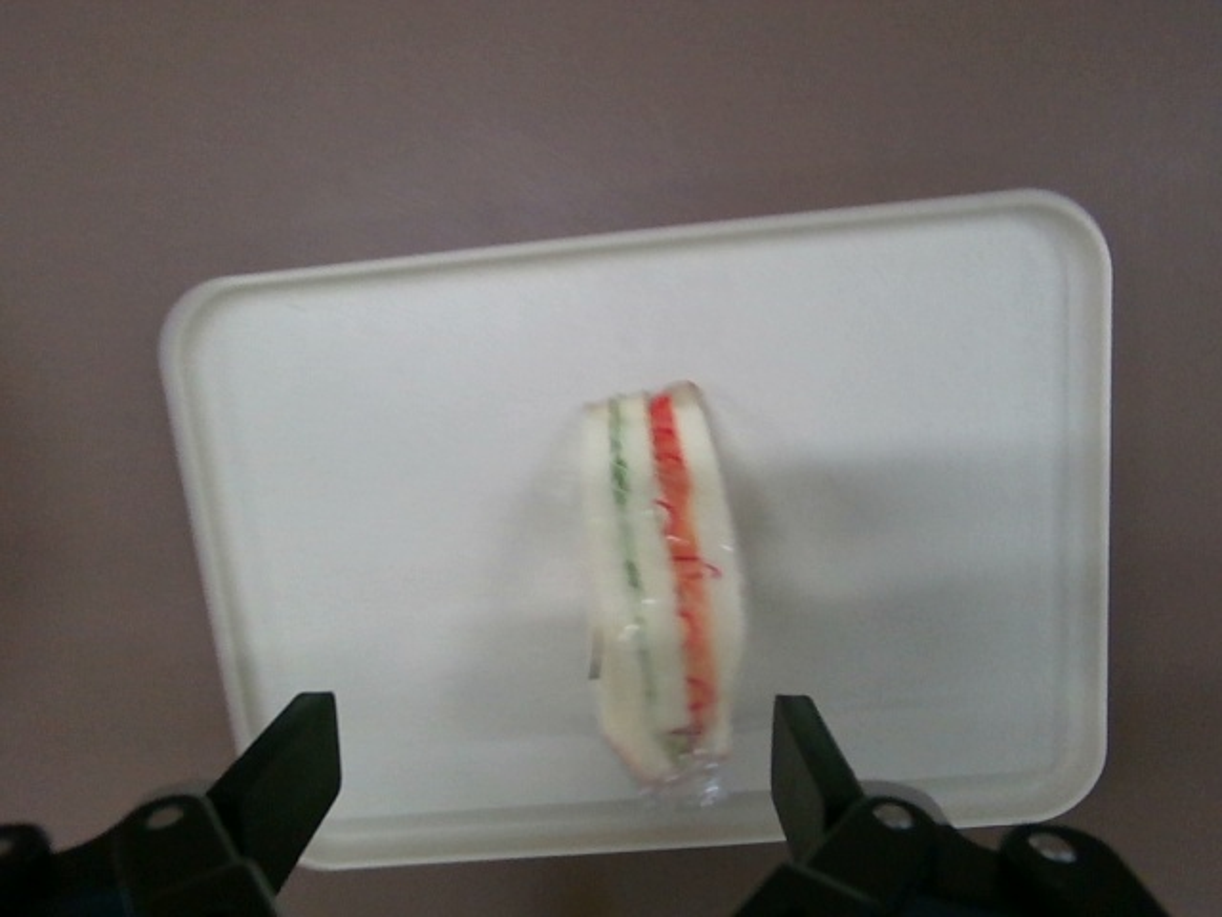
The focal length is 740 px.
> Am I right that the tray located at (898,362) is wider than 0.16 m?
yes
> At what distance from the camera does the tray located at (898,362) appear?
I'd say 30.1 cm.
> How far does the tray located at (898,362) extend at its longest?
Approximately 39.1 cm.
